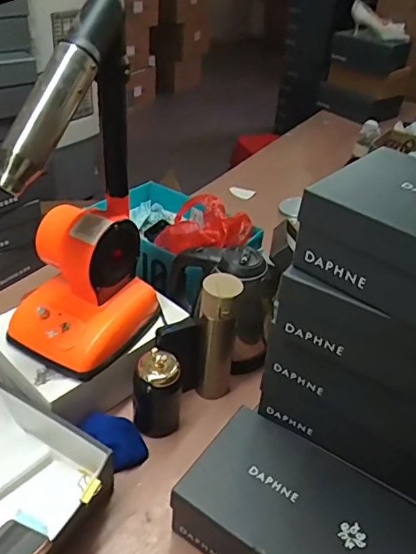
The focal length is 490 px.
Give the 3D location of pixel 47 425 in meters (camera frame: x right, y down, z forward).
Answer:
(-0.255, 0.235, 0.775)

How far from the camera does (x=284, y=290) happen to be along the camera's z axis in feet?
1.856

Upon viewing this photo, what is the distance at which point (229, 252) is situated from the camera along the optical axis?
0.858 m

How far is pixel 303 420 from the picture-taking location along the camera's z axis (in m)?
0.696

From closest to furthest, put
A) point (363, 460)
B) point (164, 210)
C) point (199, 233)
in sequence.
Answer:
1. point (363, 460)
2. point (199, 233)
3. point (164, 210)

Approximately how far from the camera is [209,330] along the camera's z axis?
798mm

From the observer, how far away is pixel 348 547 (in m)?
0.598

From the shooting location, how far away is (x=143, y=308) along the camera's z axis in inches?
33.22

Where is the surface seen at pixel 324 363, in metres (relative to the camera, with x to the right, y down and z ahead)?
(0.140, 0.104, 0.592)

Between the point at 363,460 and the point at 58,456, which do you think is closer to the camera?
the point at 363,460

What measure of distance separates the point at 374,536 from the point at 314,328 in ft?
0.903

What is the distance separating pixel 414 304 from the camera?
1.560ft

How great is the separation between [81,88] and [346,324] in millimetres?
411

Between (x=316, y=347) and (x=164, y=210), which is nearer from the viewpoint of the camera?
(x=316, y=347)

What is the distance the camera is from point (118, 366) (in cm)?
83.2

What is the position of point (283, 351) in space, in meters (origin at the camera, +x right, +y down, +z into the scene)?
(0.098, 0.097, 0.638)

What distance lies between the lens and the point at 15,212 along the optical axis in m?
1.007

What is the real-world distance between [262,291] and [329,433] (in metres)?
0.281

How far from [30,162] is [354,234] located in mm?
372

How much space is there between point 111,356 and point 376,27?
1.727 metres

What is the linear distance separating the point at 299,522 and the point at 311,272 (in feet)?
1.061

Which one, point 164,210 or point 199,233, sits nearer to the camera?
point 199,233

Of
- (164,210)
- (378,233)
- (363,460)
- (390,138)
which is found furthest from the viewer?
(390,138)
